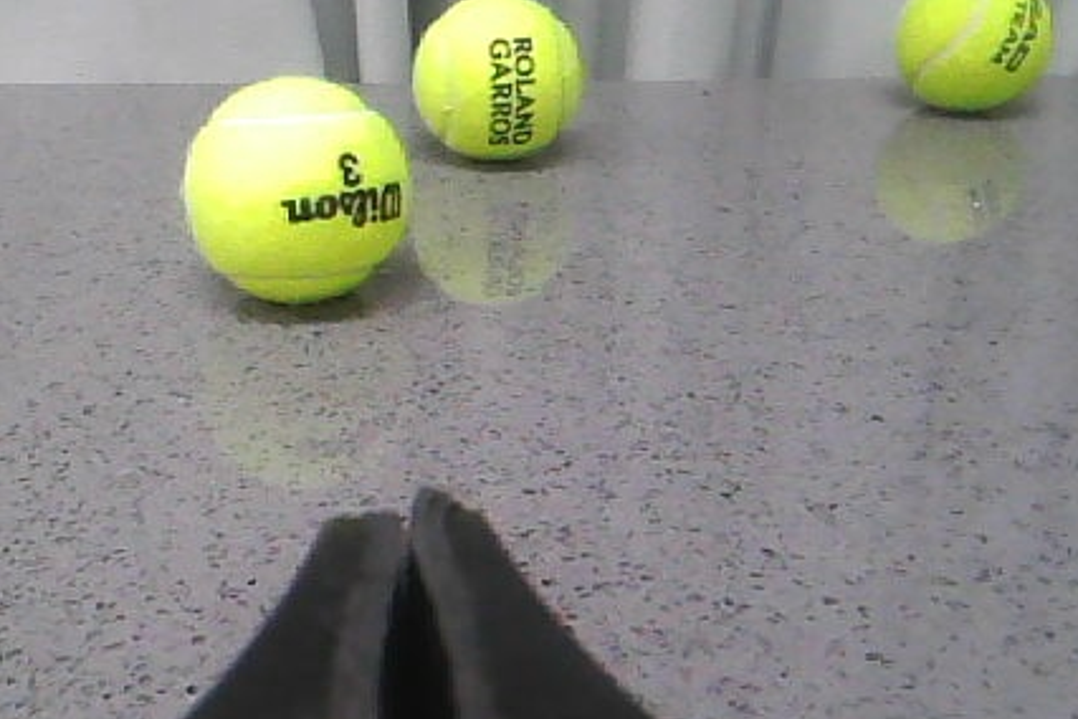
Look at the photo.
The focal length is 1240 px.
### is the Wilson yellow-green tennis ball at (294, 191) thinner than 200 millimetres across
Yes

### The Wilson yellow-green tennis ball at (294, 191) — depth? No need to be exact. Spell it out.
Three hundred forty-six millimetres

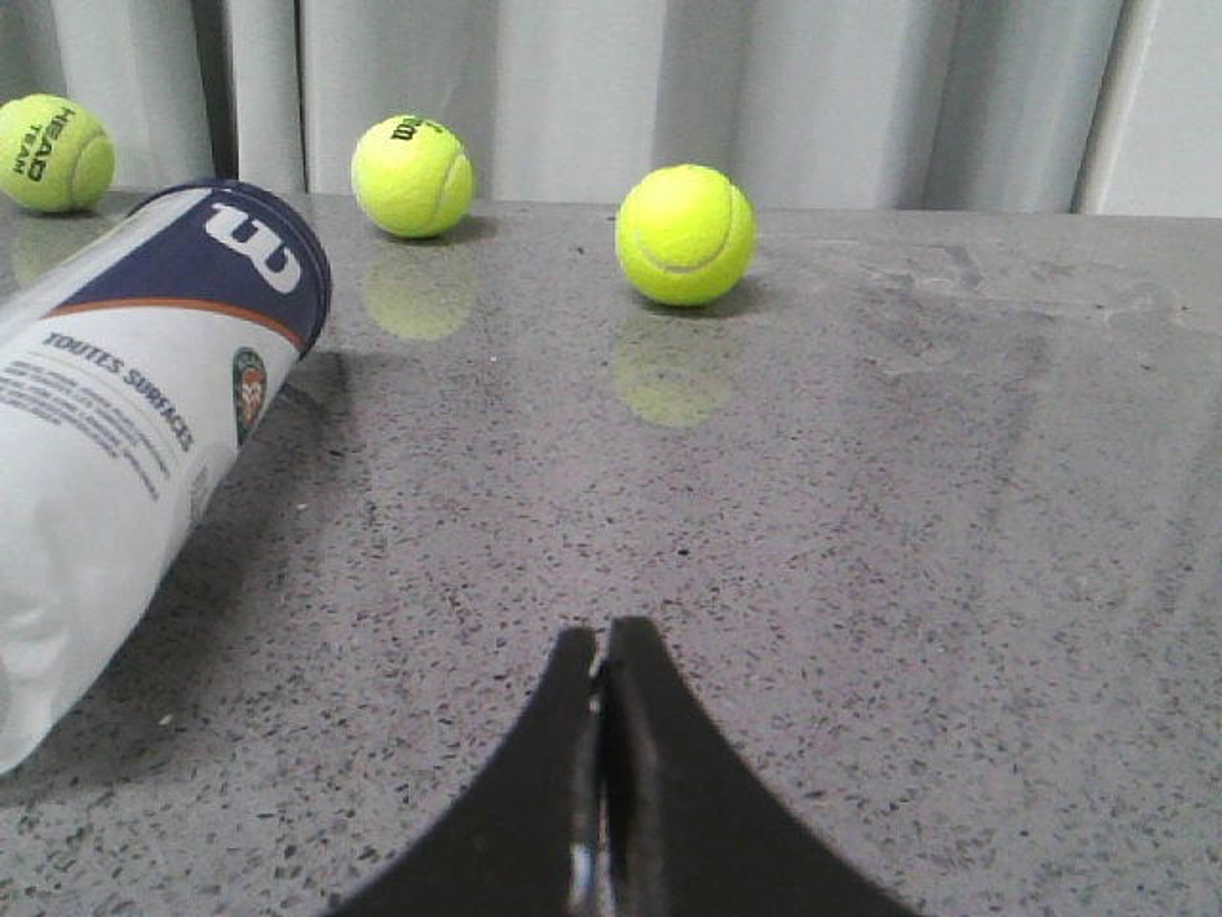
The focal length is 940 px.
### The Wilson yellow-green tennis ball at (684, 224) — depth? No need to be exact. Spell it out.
Four hundred twenty-four millimetres

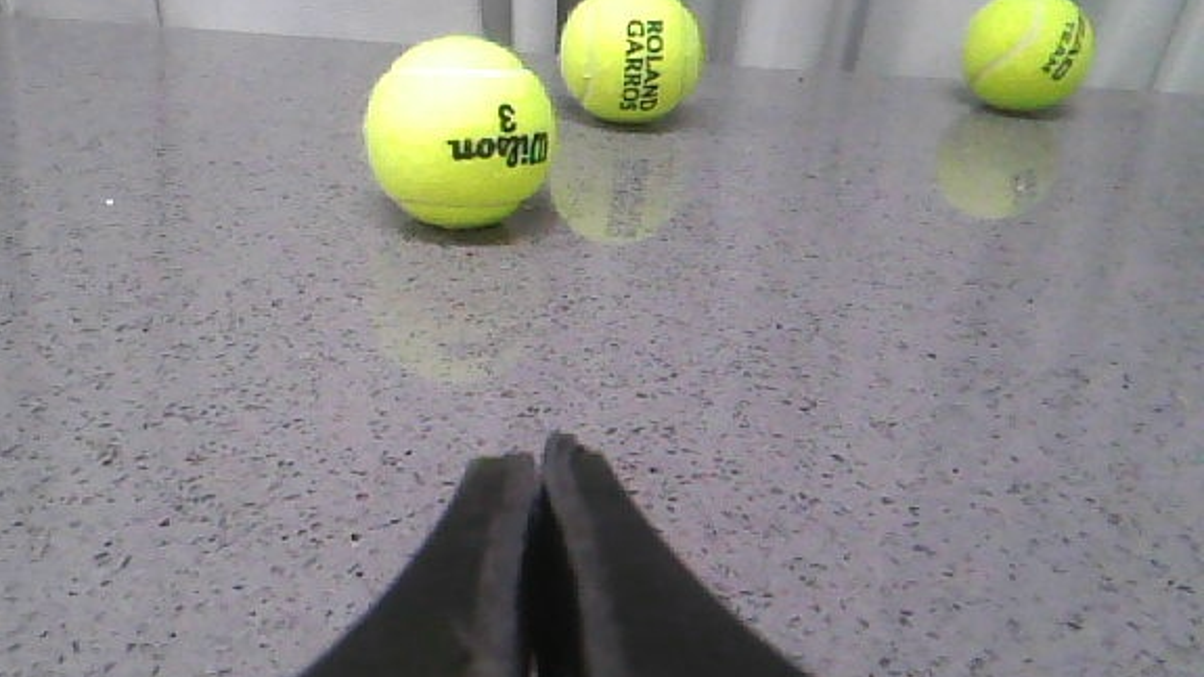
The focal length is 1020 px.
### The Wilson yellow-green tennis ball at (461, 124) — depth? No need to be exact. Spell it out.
Three hundred forty-one millimetres

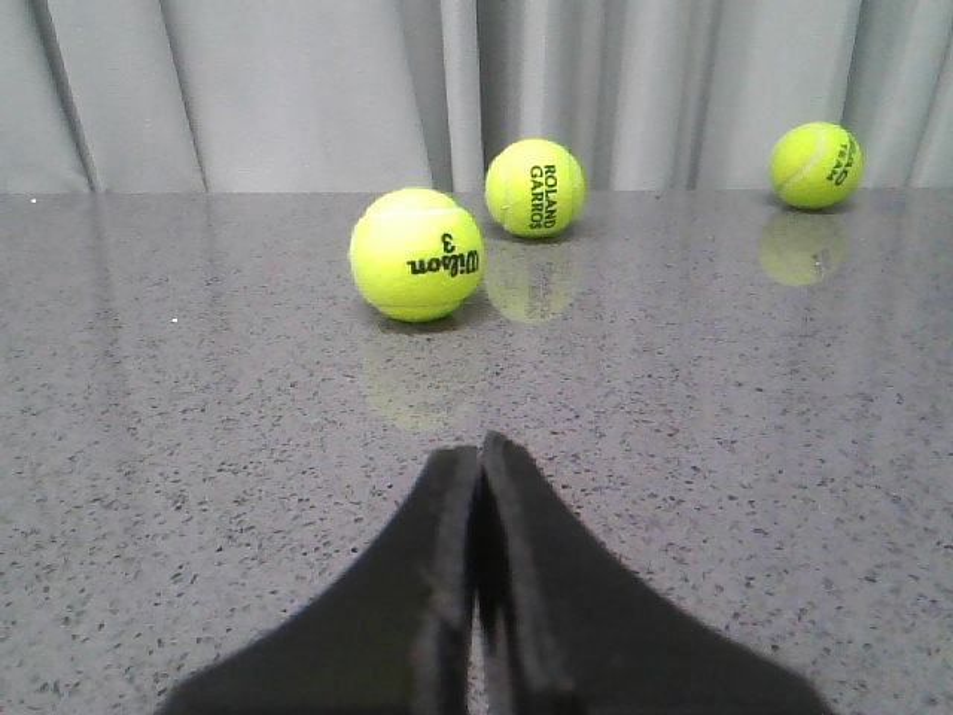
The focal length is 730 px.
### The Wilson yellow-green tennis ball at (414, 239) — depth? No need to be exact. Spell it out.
Three hundred forty-six millimetres

